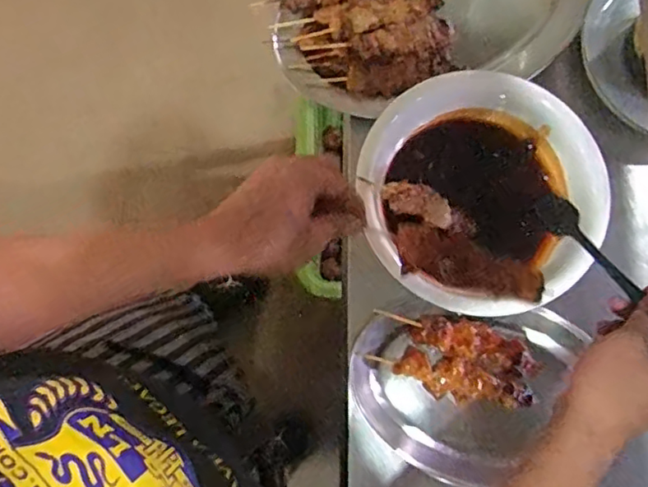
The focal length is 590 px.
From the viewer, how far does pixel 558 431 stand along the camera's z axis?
40.4cm

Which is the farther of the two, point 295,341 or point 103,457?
point 295,341

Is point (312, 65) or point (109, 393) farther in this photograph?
point (312, 65)

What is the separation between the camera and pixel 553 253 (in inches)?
24.08

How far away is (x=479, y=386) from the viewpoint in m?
0.615

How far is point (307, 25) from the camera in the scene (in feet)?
2.303

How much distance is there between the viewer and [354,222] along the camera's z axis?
477mm

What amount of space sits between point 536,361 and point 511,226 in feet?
0.483

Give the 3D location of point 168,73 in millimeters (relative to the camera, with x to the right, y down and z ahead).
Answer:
(-450, -493, 1723)

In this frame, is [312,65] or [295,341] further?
[295,341]

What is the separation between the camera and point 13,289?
0.376 meters

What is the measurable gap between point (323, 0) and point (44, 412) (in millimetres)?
574

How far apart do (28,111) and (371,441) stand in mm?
1471

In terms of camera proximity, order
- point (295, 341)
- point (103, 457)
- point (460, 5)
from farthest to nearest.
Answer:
point (295, 341) > point (460, 5) > point (103, 457)

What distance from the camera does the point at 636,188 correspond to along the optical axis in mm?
700

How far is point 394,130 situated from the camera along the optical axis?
622 mm

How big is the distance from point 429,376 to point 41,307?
0.387 metres

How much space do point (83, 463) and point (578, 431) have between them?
307 mm

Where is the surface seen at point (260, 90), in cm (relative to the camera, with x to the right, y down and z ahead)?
(-18.1, -43.6, 168.9)

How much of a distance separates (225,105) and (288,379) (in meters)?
0.800

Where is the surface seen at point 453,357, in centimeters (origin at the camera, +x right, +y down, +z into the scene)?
(13.7, 12.0, 62.7)

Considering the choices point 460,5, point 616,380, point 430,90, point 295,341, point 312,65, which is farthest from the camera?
point 295,341

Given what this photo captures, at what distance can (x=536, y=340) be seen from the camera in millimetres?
633
